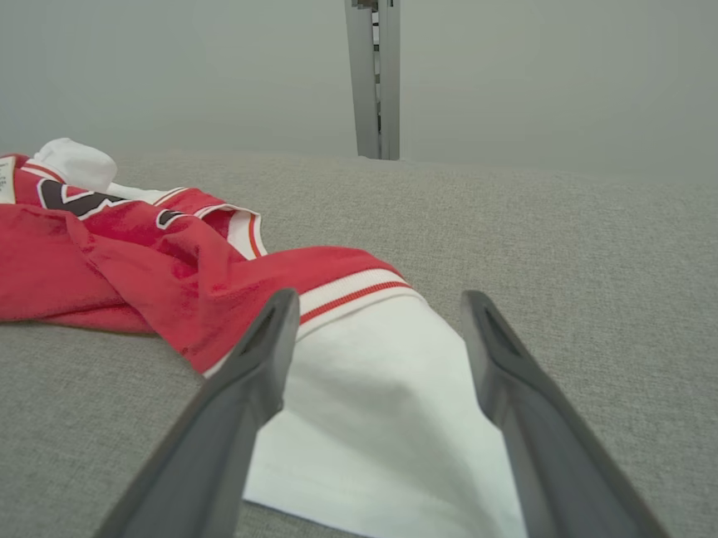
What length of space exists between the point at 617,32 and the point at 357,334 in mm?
590

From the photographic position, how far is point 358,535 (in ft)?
0.476

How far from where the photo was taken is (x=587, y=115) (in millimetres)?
579

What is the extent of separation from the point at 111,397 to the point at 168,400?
0.096 ft

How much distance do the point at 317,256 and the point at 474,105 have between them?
1.762ft

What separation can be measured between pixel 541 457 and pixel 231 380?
0.057 meters

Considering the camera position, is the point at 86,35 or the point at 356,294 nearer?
the point at 356,294

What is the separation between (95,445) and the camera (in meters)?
0.178

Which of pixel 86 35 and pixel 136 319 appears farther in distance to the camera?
pixel 86 35

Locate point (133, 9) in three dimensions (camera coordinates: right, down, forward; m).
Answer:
(-0.362, -0.418, 0.649)

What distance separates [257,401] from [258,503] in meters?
0.100

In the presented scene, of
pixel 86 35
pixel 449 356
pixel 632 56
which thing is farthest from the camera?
pixel 86 35

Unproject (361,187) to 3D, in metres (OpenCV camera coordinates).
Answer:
(0.003, -0.069, 0.347)

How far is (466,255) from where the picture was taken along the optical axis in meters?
0.259

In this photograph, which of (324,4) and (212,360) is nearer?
(212,360)

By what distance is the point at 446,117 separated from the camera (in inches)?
25.20

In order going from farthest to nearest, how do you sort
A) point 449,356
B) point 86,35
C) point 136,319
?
point 86,35 → point 136,319 → point 449,356

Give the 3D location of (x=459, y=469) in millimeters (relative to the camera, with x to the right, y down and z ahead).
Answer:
(33, 66, 133)

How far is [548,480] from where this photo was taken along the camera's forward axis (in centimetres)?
6.3

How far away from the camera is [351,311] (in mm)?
158

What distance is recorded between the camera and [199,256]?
18.7 cm

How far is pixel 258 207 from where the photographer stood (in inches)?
12.81

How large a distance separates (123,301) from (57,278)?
4.6 cm
